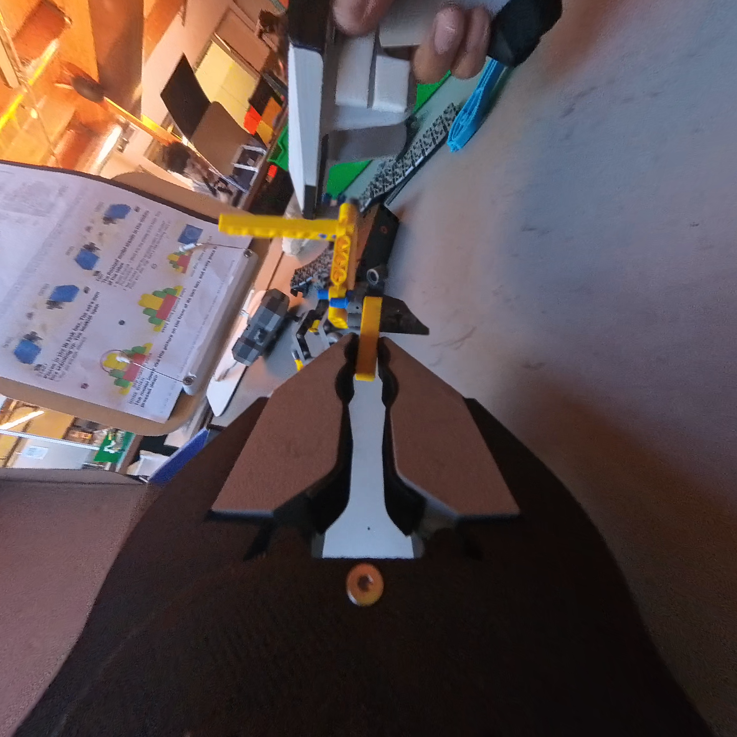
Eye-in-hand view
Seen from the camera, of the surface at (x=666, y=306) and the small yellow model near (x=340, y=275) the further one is the small yellow model near (x=340, y=275).
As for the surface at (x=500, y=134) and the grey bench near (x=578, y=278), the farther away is the surface at (x=500, y=134).
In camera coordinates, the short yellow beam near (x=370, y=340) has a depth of 5.3 inches.
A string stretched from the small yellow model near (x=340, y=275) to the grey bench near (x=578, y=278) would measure 4.1 inches.
